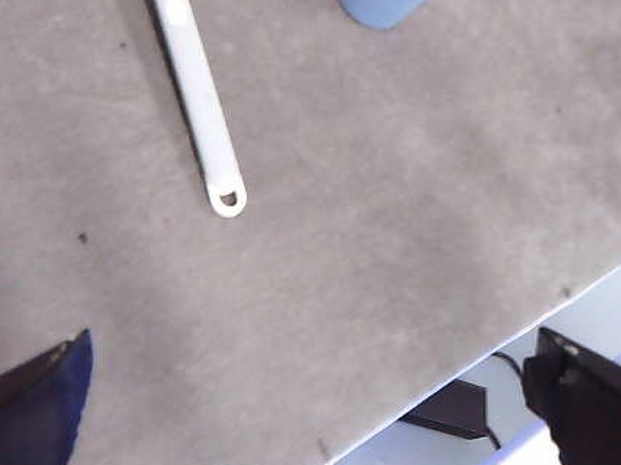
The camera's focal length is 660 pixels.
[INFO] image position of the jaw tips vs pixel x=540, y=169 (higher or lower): lower
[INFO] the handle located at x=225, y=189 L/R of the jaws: left
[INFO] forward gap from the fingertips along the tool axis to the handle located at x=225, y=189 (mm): 224
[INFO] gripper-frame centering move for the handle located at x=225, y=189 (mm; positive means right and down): [-47, 38]
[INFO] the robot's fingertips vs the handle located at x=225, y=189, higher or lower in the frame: lower
